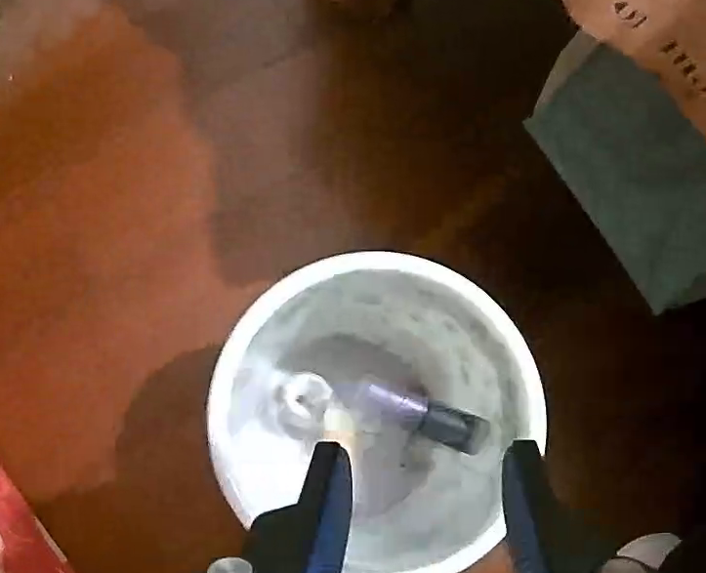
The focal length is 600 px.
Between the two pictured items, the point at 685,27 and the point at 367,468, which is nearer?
the point at 685,27

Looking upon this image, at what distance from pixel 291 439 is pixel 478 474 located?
0.159 meters

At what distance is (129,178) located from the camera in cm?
51.5

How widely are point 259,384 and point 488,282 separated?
0.230 m

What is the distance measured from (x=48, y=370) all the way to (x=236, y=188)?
0.757 ft

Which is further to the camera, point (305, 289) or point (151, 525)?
point (151, 525)

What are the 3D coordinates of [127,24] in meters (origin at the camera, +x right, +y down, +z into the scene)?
(-0.242, -0.271, 0.554)

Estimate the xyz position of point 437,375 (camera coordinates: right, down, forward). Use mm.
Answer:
(61, 64, 428)

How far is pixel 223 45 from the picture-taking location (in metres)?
0.563

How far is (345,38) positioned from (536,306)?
0.333 meters

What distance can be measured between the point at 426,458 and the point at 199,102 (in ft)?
1.252

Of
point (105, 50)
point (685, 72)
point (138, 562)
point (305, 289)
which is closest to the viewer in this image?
point (685, 72)

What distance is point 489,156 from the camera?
1.878 feet

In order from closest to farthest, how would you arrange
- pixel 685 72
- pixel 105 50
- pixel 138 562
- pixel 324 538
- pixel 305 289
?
1. pixel 324 538
2. pixel 685 72
3. pixel 305 289
4. pixel 138 562
5. pixel 105 50

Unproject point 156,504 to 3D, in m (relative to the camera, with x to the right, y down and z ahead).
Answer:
(-0.165, 0.174, 0.450)

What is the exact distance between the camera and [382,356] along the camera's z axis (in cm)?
47.1

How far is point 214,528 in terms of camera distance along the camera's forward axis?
45.1cm

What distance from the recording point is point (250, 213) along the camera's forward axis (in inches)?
20.60

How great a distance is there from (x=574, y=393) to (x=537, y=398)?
0.227 metres

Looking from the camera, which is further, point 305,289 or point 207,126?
point 207,126

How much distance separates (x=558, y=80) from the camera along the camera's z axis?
52.1 cm

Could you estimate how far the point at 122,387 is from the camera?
470 millimetres

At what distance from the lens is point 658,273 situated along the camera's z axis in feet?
1.701
